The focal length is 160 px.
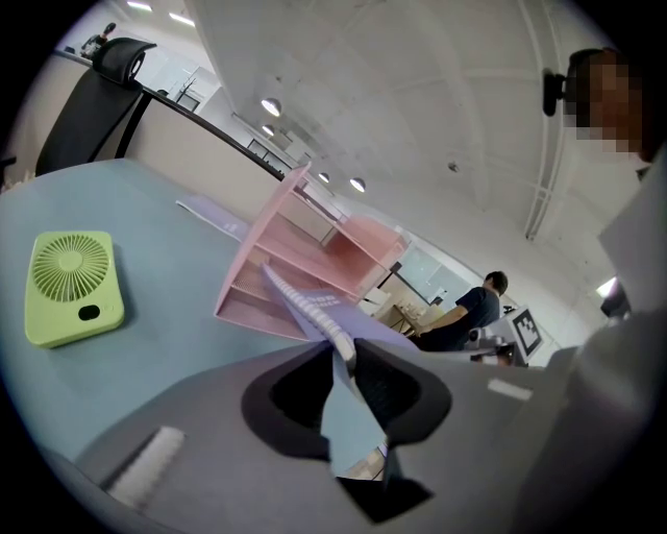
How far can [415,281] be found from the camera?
4991mm

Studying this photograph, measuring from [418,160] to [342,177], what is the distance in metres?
3.263

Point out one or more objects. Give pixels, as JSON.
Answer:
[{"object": "organizer", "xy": [266, 266]}, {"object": "notebook", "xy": [314, 312]}]

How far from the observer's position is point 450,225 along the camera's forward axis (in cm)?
313.1

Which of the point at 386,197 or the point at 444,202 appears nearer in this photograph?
the point at 444,202

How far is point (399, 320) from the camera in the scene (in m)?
1.661

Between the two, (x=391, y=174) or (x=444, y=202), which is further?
(x=391, y=174)

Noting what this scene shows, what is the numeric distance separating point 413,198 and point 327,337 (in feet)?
15.730

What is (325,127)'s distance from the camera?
3.907m

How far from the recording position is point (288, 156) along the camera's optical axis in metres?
5.253

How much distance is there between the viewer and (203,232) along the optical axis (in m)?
0.360

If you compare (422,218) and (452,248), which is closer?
(452,248)

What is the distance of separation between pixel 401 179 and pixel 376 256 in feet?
16.328

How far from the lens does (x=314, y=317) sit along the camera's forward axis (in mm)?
120

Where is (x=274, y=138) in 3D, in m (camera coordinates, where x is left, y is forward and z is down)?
(2.200, 4.583, -4.570)

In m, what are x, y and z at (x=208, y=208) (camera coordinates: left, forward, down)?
(0.460, 0.463, -0.204)

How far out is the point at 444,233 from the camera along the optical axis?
10.538ft

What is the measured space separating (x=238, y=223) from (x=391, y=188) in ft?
16.586
